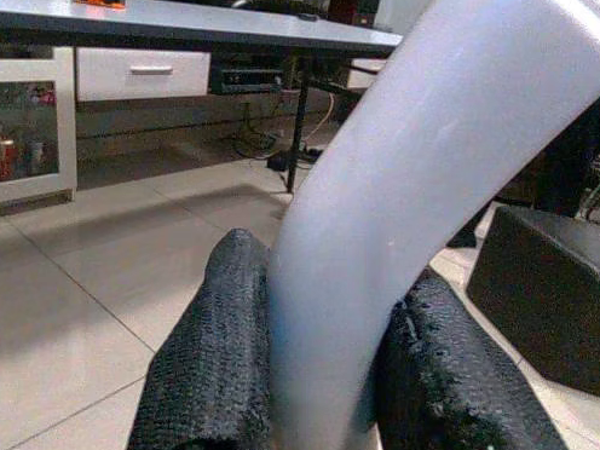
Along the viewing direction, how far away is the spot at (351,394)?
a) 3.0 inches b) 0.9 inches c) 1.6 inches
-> a) 3.0 inches
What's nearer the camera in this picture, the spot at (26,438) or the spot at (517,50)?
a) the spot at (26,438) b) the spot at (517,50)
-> b) the spot at (517,50)
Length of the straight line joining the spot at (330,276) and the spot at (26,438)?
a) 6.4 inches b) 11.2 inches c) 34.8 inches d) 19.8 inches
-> c) 34.8 inches
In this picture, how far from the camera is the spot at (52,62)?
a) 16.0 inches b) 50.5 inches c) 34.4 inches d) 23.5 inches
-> b) 50.5 inches
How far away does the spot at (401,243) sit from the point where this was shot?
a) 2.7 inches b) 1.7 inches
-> a) 2.7 inches
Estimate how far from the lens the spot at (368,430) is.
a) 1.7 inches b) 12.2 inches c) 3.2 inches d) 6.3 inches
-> c) 3.2 inches
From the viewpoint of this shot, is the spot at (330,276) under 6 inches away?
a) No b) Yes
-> b) Yes
